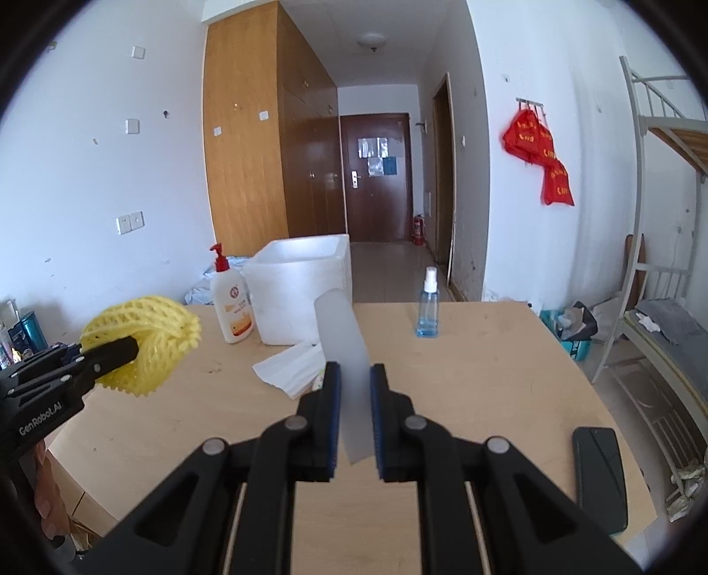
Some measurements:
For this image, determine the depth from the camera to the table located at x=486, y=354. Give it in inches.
16.8 inches, roughly.

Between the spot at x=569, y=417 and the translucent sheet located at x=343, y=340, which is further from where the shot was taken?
The spot at x=569, y=417 is further away.

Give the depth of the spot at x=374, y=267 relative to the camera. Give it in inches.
Estimated at 121.6 inches.

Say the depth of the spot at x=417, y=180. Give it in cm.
Close to 369.3 centimetres.

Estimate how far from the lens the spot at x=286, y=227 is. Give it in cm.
Roughly 169.9 centimetres.

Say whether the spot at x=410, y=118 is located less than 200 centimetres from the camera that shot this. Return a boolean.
false

